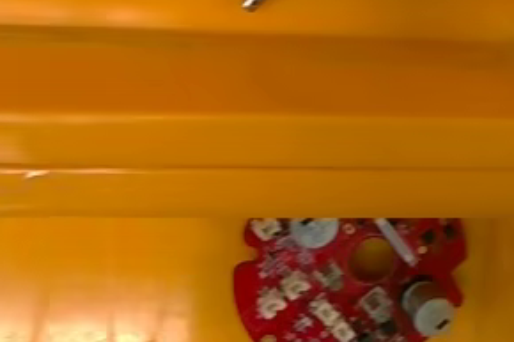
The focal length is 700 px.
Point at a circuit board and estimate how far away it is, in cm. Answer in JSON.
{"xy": [318, 300], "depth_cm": 26.3}
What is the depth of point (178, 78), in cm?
20.7
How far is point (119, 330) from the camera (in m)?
0.273
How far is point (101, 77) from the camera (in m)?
0.203
